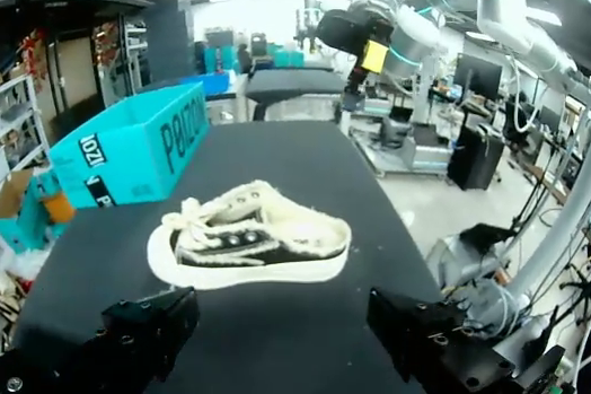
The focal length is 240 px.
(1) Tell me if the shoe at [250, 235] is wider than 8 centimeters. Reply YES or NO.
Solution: YES.
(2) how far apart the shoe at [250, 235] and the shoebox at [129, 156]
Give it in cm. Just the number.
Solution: 28.9
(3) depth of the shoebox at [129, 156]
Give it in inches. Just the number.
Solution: 13.8
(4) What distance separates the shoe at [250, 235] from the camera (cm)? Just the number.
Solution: 23.3
